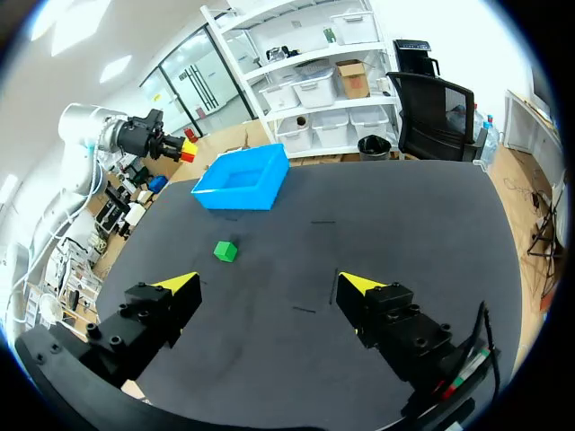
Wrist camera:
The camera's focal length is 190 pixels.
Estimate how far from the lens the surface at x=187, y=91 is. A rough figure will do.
313 cm.
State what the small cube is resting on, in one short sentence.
The small cube is resting on the dark grey tabletop.
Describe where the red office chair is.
The office chair is black, not red, and it stands behind the table on the right, near the shelves.
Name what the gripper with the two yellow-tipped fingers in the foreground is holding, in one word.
Nothing
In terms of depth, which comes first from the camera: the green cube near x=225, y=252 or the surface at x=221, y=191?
The green cube near x=225, y=252.
